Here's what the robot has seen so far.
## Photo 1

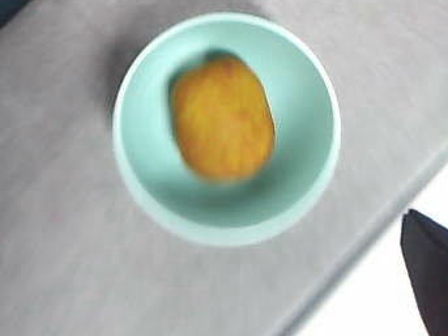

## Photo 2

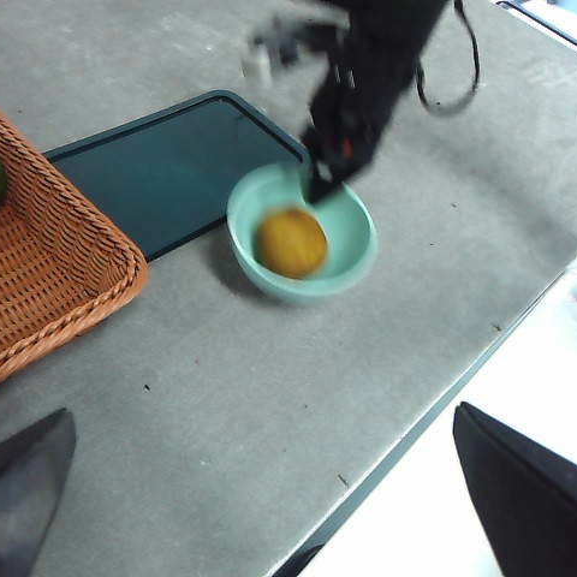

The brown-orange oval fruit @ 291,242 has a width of 61 mm.
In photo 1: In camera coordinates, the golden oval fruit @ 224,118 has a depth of 324 mm.
